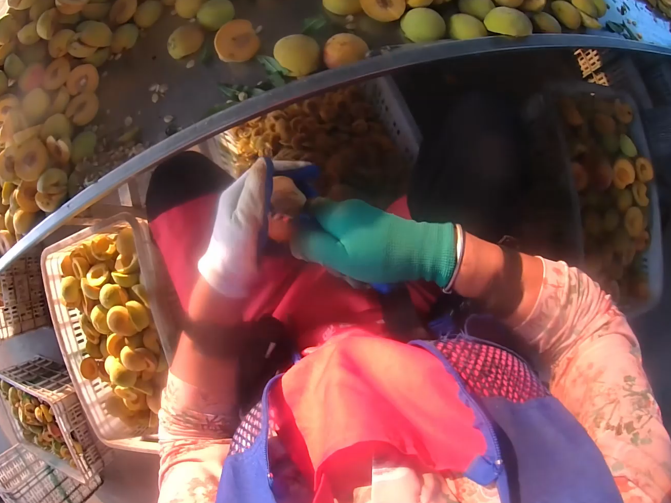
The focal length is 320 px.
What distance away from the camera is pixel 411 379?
7.68 inches

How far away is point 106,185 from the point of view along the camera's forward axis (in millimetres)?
323

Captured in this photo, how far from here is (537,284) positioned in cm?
23.9

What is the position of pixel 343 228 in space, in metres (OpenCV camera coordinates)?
(0.006, -0.019, 0.262)

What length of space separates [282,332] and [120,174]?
283 millimetres

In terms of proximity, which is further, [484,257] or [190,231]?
[190,231]

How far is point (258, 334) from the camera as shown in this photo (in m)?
0.31

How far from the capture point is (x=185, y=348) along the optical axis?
0.29 metres

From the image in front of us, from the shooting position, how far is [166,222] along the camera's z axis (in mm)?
358

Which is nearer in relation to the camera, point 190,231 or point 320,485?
point 320,485

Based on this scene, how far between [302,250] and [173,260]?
0.20 meters

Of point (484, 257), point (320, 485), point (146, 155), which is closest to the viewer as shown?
point (320, 485)

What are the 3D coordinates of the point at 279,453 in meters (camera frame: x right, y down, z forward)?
(-0.036, 0.142, 0.187)

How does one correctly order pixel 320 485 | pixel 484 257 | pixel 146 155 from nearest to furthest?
1. pixel 320 485
2. pixel 484 257
3. pixel 146 155

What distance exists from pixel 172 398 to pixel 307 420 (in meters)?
0.18

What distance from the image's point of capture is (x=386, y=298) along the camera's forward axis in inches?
12.38

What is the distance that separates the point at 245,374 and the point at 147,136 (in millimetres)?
341

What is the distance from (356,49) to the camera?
0.32 metres

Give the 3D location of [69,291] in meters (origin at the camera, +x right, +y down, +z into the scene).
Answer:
(-0.585, 0.088, 0.510)

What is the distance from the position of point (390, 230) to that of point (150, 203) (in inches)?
13.31

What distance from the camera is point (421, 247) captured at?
252 mm

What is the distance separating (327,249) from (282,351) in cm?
12.8
